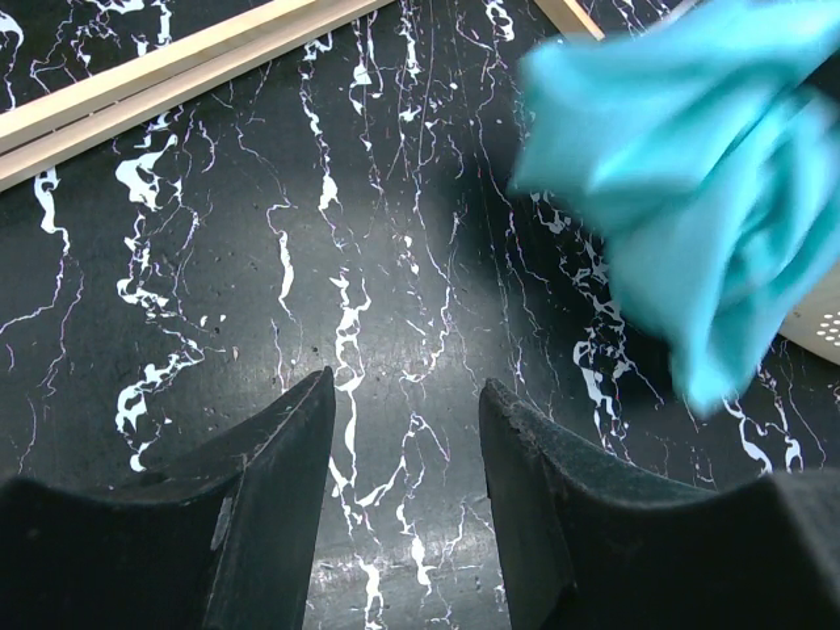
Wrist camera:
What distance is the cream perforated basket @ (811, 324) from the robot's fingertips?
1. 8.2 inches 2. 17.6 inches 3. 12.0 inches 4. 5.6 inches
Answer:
2
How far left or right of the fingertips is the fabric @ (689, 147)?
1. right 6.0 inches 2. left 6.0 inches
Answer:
1
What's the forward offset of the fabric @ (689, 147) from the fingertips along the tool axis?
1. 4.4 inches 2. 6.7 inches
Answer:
2
